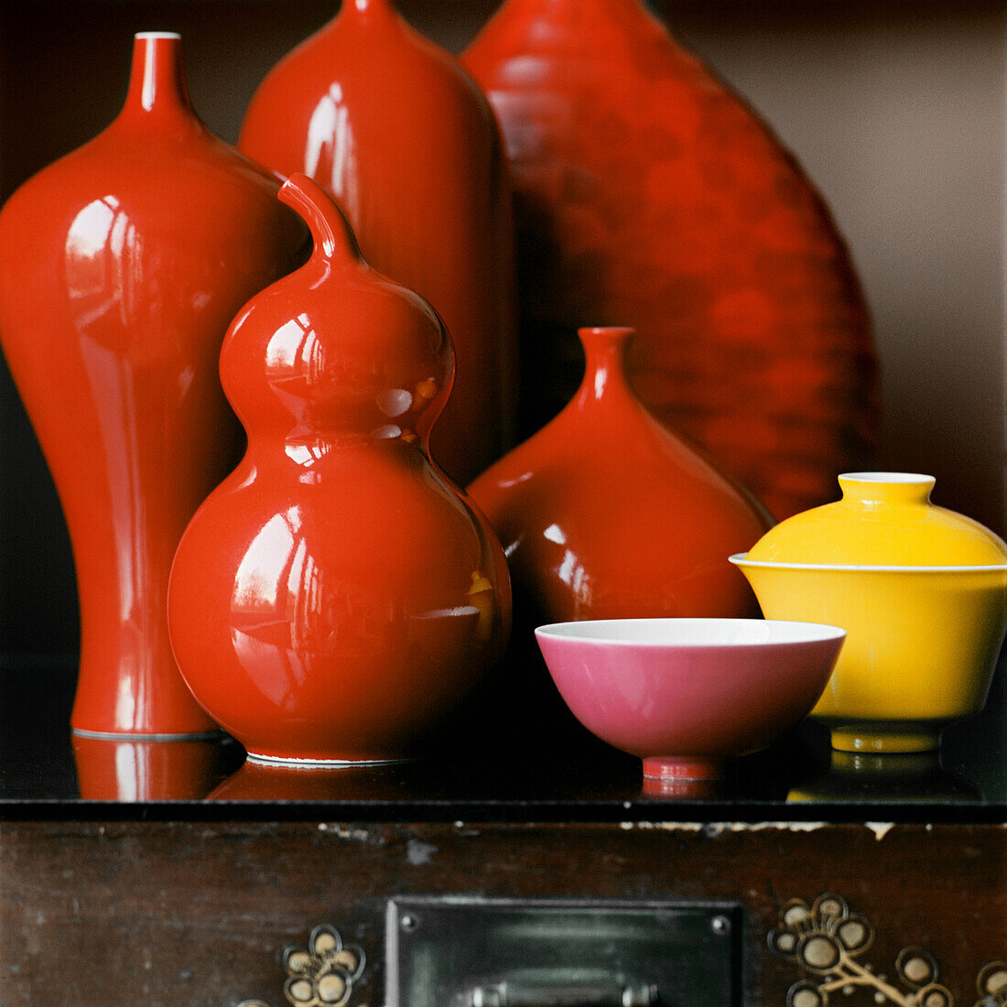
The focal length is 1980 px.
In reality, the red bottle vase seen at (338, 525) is 111 millimeters wide.
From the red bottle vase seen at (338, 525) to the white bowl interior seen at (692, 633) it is 145 millimeters.
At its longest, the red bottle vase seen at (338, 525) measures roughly 217 millimeters.
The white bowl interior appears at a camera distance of 766 millimeters.
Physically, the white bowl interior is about 118 millimeters in length.
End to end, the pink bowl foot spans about 29 millimeters.
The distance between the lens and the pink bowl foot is 720 millimeters.
